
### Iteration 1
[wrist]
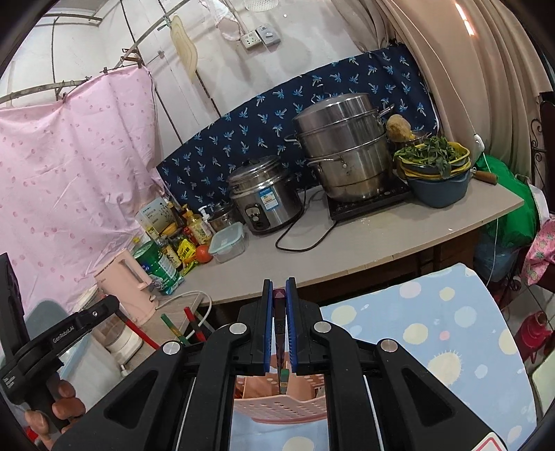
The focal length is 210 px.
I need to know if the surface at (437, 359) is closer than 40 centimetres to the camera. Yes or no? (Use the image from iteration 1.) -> Yes
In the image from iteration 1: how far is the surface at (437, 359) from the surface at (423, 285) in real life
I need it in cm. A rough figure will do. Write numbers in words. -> Seventeen centimetres

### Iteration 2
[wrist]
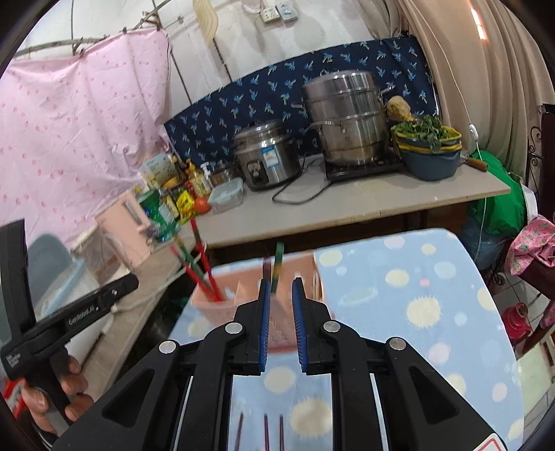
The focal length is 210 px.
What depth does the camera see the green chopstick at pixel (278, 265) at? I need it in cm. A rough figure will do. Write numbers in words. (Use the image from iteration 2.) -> Twenty-one centimetres
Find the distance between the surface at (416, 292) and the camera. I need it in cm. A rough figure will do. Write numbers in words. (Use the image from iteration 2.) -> Thirty-one centimetres
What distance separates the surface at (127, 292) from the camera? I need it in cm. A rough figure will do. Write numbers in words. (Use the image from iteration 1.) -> Fifty-seven centimetres
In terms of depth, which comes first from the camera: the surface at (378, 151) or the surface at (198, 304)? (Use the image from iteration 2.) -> The surface at (198, 304)
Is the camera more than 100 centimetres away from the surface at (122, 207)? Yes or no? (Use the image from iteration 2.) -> No
